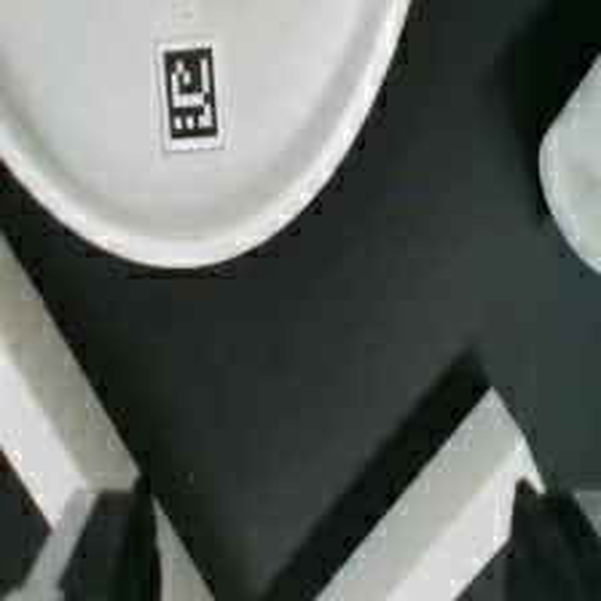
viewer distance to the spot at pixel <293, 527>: 212mm.
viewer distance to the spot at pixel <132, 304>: 191mm.
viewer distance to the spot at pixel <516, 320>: 198mm.
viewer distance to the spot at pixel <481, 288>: 195mm.
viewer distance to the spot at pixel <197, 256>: 178mm.
